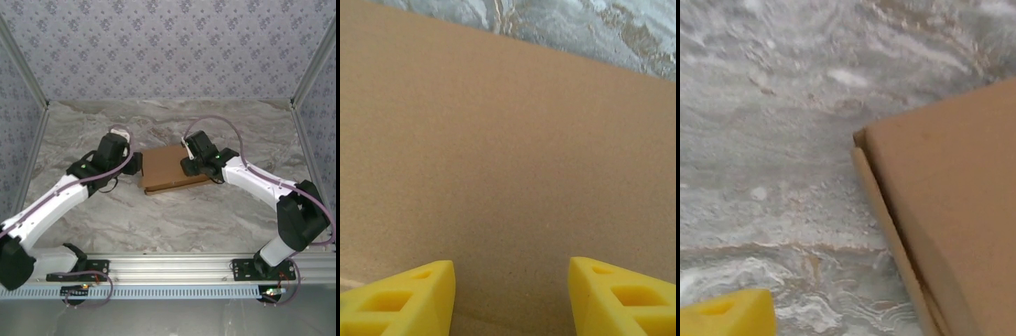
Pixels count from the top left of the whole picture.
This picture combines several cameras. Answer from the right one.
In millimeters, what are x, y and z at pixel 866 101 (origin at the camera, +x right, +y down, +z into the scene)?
(15, -52, 339)

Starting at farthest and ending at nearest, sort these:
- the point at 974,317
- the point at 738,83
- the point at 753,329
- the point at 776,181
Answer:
the point at 738,83 > the point at 776,181 > the point at 974,317 > the point at 753,329

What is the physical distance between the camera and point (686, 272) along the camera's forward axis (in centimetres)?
29.4

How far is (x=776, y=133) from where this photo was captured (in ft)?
1.080

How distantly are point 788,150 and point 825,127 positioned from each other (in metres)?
0.033

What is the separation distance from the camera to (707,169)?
320mm

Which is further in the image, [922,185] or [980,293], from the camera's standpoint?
[922,185]

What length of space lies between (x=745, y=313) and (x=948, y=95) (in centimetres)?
29.1

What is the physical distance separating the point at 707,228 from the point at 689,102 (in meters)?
0.100

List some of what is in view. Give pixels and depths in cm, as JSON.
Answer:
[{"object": "bare table", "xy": [700, 51], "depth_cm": 35.6}]

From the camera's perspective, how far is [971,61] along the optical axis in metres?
0.354

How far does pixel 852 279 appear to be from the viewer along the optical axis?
0.956 ft

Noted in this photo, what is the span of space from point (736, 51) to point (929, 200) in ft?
0.692

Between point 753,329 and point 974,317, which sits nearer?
point 753,329

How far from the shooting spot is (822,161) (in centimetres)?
32.2

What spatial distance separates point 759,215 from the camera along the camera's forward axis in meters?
0.307

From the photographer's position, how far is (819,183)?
315mm

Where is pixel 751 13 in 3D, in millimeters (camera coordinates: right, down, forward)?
(-81, -130, 370)
